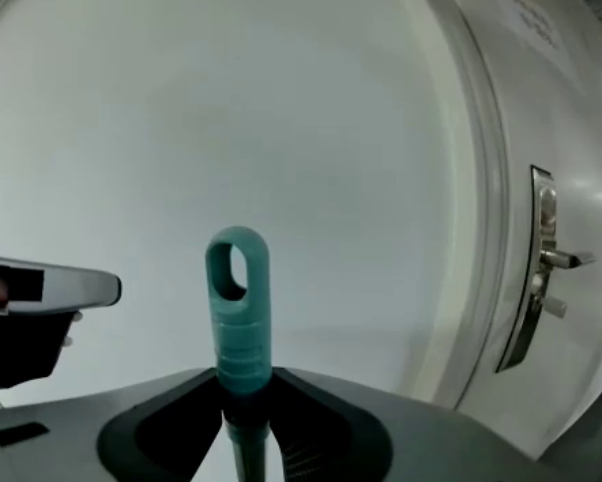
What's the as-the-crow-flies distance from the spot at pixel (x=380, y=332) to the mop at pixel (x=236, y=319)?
It's about 23.1 cm.
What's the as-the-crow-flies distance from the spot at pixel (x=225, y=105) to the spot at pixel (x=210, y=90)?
It's about 3.0 cm.
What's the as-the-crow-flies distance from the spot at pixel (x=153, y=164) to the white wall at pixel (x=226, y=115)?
It's about 10.7 cm.
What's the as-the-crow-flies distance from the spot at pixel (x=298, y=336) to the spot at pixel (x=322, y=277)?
It's about 8.0 cm.
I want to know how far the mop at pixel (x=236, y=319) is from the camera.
Close to 7.8 cm.
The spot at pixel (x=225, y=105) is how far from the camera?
Roughly 20.5 cm from the viewpoint.
